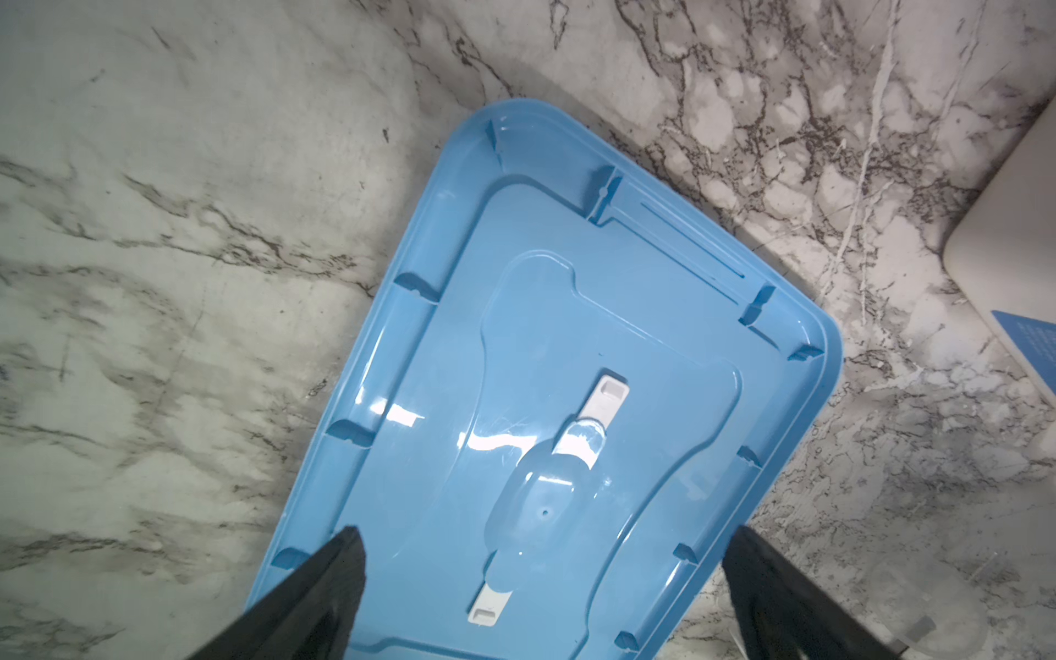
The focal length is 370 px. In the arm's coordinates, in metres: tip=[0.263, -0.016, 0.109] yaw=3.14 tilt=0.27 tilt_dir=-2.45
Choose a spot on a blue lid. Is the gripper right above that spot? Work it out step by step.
Blue lid: at (570, 303)
Going straight down, the gripper lands at: (497, 387)
Offset right in the picture ≈ 0.037 m
Offset up in the picture ≈ 0.038 m
Picture right, in the arm's axes = (cos(yaw), sin(yaw)) = (cos(3.14), sin(3.14)) = (-1.000, 0.002)
Picture up, in the arm's axes = (-sin(yaw), cos(yaw)) = (-0.002, -1.000)
Move = offset right × picture right + offset up × picture up = 0.037 × (-1.000, 0.002) + 0.038 × (-0.002, -1.000) = (-0.037, -0.038) m
New position = tip + move = (0.263, -0.016) + (-0.037, -0.038) = (0.226, -0.054) m
Distance to move = √((-0.037)² + (-0.038)²) = 0.053 m
Lined up (within 0.02 m)? 0.053 ≥ 0.02, so no
